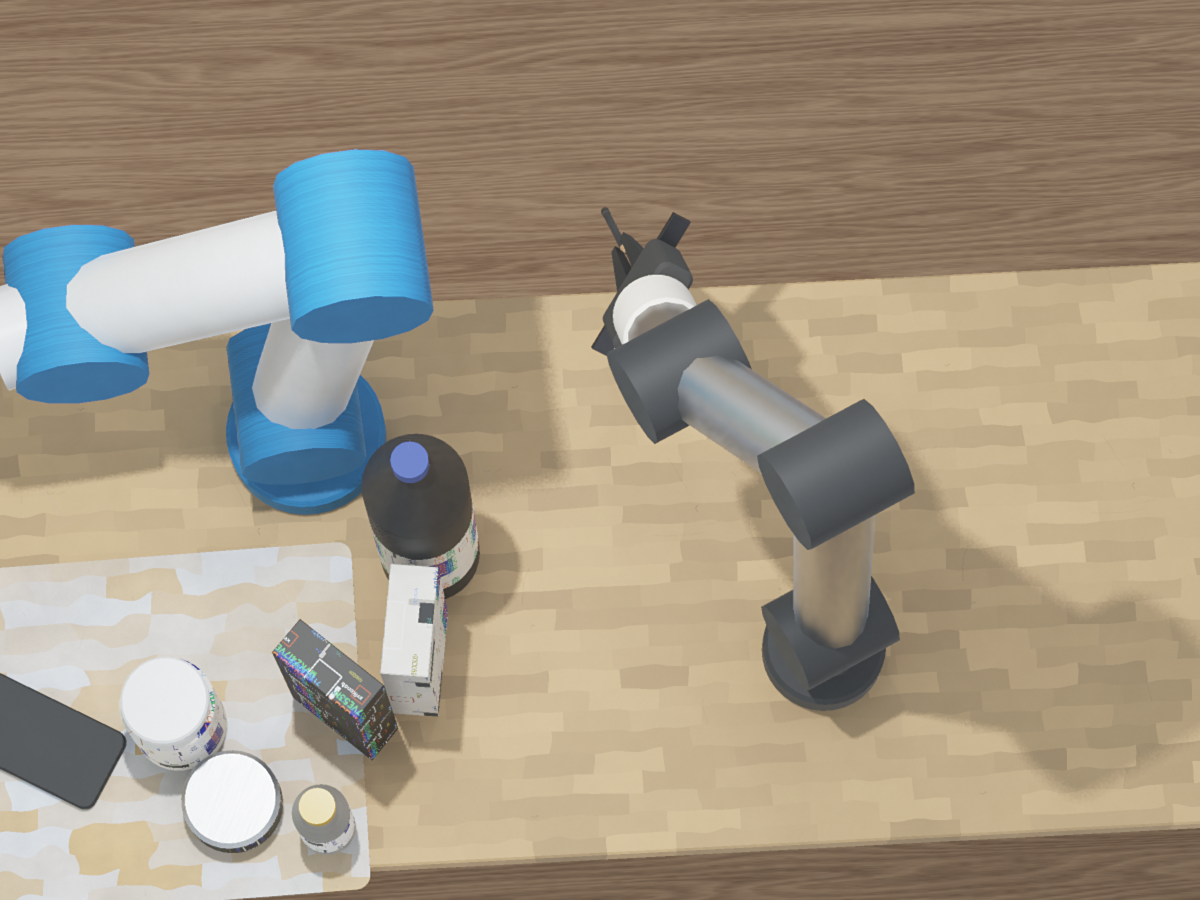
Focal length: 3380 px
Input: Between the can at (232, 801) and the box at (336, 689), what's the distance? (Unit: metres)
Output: Straight line: 0.20 meters.
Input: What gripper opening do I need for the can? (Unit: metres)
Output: The can: about 0.08 meters.
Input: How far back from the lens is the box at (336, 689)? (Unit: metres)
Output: Roughly 2.76 meters.
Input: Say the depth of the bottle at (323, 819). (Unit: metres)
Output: Roughly 2.82 meters.
